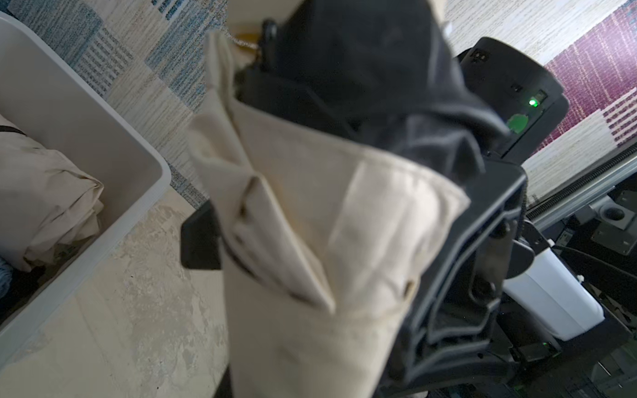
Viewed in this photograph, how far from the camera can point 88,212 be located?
0.235m

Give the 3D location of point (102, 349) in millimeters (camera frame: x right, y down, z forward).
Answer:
(-219, 142, 308)

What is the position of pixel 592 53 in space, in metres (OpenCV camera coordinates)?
(0.457, -0.230, 0.530)

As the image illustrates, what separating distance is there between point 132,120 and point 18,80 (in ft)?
0.984

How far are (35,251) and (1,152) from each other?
0.292ft

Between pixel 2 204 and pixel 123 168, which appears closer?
pixel 2 204

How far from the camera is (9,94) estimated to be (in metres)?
0.280

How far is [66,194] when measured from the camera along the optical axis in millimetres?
231

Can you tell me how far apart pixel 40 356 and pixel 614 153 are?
2.942ft

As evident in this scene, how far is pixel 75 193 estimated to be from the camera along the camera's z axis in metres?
0.238

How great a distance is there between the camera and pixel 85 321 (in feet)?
1.011

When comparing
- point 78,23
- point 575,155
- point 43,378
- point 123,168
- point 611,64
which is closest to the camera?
point 43,378

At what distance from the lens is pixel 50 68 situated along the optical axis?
0.275m

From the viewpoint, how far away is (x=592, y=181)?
61.5 cm

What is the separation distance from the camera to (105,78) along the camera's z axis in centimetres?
52.9

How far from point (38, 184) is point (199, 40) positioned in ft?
1.231

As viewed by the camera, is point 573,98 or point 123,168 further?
point 573,98

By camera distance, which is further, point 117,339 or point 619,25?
point 619,25

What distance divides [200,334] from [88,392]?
0.145 metres

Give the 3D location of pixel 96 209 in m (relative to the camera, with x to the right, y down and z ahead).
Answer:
(-0.186, 0.008, 0.246)

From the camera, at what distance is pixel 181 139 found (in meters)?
0.584

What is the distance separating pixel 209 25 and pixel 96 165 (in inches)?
11.86

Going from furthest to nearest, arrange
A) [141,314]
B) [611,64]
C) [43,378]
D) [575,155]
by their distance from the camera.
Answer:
[575,155] → [611,64] → [141,314] → [43,378]
